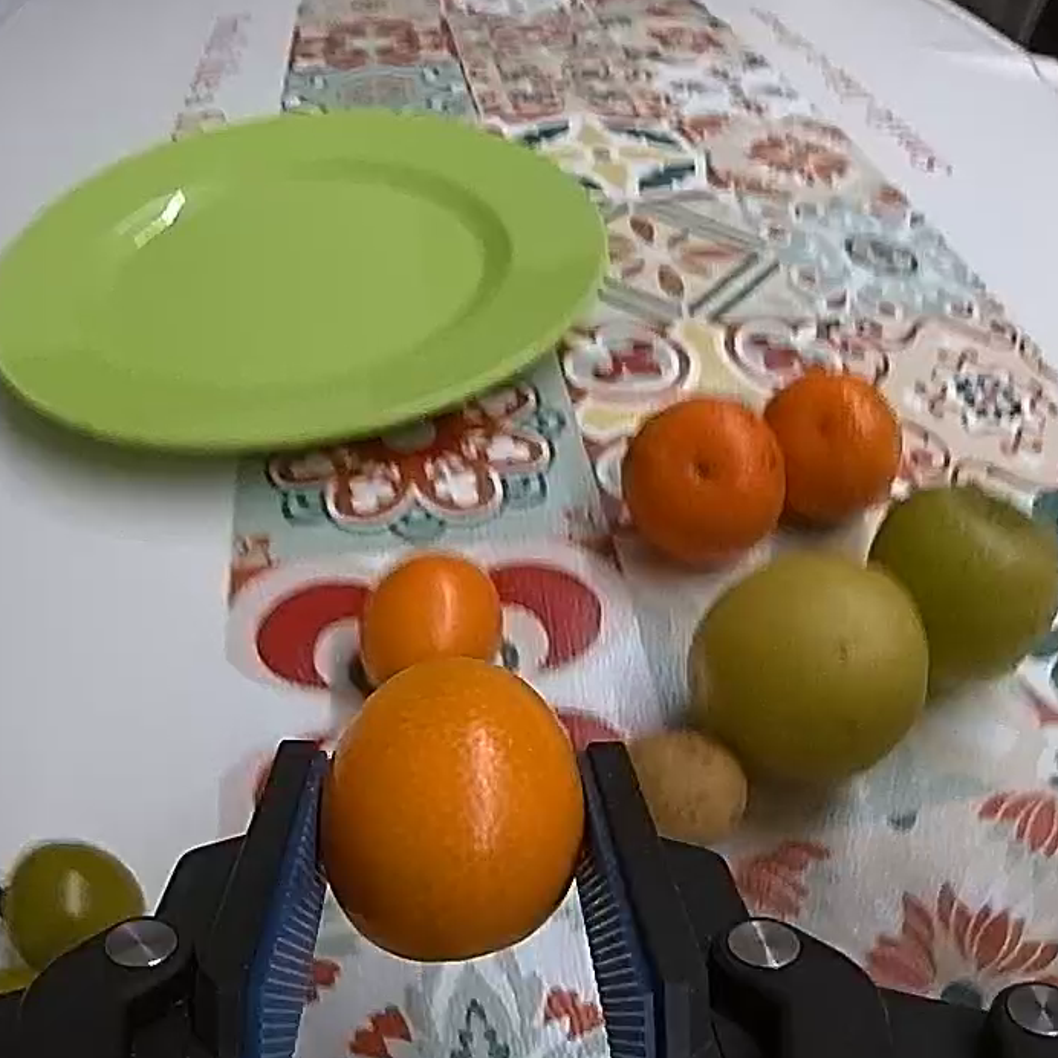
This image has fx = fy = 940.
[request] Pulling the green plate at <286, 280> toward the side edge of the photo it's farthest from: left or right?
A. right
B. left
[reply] A
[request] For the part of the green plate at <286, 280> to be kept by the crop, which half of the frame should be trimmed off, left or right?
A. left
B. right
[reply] B
